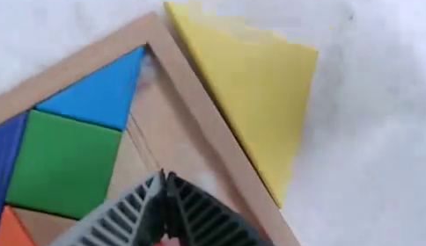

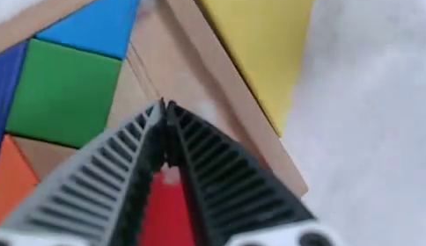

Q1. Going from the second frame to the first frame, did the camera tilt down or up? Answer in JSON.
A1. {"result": "up"}

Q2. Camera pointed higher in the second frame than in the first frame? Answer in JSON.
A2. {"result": "no"}

